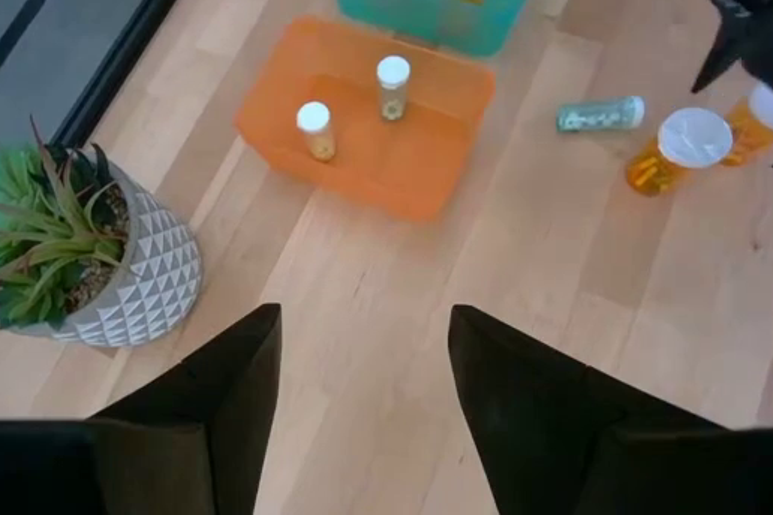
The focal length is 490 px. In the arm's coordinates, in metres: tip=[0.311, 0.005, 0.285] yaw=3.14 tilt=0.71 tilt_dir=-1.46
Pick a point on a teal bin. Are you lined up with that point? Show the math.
Teal bin: pixel (411, 8)
Going straight down, the gripper lands at: (370, 402)
Error right in the image ≈ 0.049 m
Error up in the image ≈ 0.341 m
Image right, in the arm's axes = (cos(yaw), sin(yaw)) = (cos(3.14), sin(3.14)) = (-1.000, 0.002)
Image up, in the arm's axes = (-sin(yaw), cos(yaw)) = (-0.002, -1.000)
Move = error right * image right + error up * image up = 0.049 * (-1.000, 0.002) + 0.341 * (-0.002, -1.000) = (-0.050, -0.341) m
Goal = tip + move = (0.311, 0.005) + (-0.050, -0.341) = (0.261, -0.336) m
Distance to move = sqrt((-0.050)^2 + (-0.341)^2) = 0.345 m
Lined up (within 0.02 m)? 0.345 >= 0.02, so no
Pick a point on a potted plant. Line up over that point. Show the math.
Potted plant: pixel (74, 255)
Going straight down, the gripper lands at: (370, 402)
Error right in the image ≈ -0.176 m
Error up in the image ≈ 0.080 m
Image right, in the arm's axes = (cos(yaw), sin(yaw)) = (cos(3.14), sin(3.14)) = (-1.000, 0.002)
Image up, in the arm's axes = (-sin(yaw), cos(yaw)) = (-0.002, -1.000)
Move = error right * image right + error up * image up = -0.176 * (-1.000, 0.002) + 0.080 * (-0.002, -1.000) = (0.176, -0.080) m
Goal = tip + move = (0.311, 0.005) + (0.176, -0.080) = (0.487, -0.075) m
Distance to move = sqrt(0.176^2 + (-0.080)^2) = 0.193 m
Lined up before moving (within 0.02 m)? 0.193 >= 0.02, so no
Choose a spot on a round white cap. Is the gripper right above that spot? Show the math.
Round white cap: pixel (313, 111)
Going straight down, the gripper lands at: (370, 402)
Error right in the image ≈ -0.037 m
Error up in the image ≈ 0.223 m
Image right, in the arm's axes = (cos(yaw), sin(yaw)) = (cos(3.14), sin(3.14)) = (-1.000, 0.002)
Image up, in the arm's axes = (-sin(yaw), cos(yaw)) = (-0.002, -1.000)
Move = error right * image right + error up * image up = -0.037 * (-1.000, 0.002) + 0.223 * (-0.002, -1.000) = (0.037, -0.223) m
Goal = tip + move = (0.311, 0.005) + (0.037, -0.223) = (0.348, -0.218) m
Distance to move = sqrt(0.037^2 + (-0.223)^2) = 0.226 m
Lined up (within 0.02 m)? 0.226 >= 0.02, so no
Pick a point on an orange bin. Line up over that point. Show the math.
Orange bin: pixel (394, 169)
Going straight down, the gripper lands at: (370, 402)
Error right in the image ≈ 0.029 m
Error up in the image ≈ 0.201 m
Image right, in the arm's axes = (cos(yaw), sin(yaw)) = (cos(3.14), sin(3.14)) = (-1.000, 0.002)
Image up, in the arm's axes = (-sin(yaw), cos(yaw)) = (-0.002, -1.000)
Move = error right * image right + error up * image up = 0.029 * (-1.000, 0.002) + 0.201 * (-0.002, -1.000) = (-0.029, -0.201) m
Goal = tip + move = (0.311, 0.005) + (-0.029, -0.201) = (0.282, -0.196) m
Distance to move = sqrt((-0.029)^2 + (-0.201)^2) = 0.203 m
Lined up before moving (within 0.02 m)? 0.203 >= 0.02, so no
